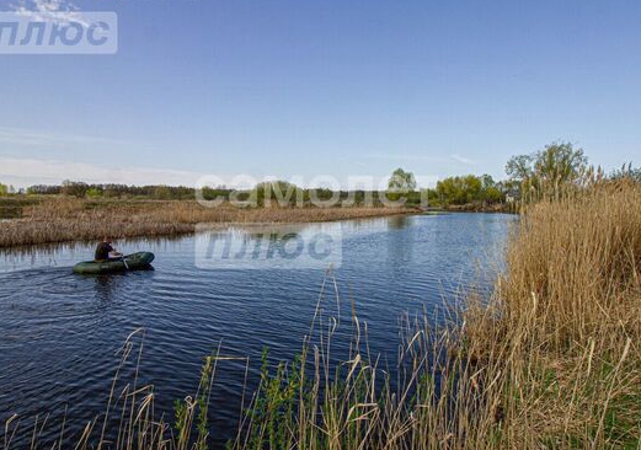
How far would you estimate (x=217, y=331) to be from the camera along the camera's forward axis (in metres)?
10.5

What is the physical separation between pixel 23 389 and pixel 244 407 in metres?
4.18

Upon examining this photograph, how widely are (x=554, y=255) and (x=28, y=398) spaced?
9757 mm

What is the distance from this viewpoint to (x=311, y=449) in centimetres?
389

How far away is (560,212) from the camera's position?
815 cm

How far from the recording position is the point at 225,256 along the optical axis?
73.7 feet

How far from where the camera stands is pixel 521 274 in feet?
26.6

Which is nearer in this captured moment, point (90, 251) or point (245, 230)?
point (90, 251)

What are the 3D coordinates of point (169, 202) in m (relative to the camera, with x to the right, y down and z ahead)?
(-25.59, -3.87, 65.20)

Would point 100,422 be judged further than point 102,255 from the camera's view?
No

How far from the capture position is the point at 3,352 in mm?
8747

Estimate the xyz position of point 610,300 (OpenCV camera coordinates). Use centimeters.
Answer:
(476, 123, 664)

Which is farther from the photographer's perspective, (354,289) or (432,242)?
(432,242)

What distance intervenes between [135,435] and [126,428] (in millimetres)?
298

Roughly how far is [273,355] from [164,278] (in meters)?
9.67

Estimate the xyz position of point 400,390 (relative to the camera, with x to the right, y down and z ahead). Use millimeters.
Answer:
(1399, 2905, 7100)

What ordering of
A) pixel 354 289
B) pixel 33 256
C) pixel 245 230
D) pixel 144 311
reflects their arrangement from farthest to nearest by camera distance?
pixel 245 230 > pixel 33 256 > pixel 354 289 > pixel 144 311

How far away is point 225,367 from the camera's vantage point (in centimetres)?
838

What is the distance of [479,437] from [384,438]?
225 centimetres

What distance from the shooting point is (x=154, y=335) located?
1013cm

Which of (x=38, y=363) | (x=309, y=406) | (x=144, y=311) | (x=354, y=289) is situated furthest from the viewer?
(x=354, y=289)

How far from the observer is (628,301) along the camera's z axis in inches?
280

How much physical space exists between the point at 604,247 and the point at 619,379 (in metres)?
4.07
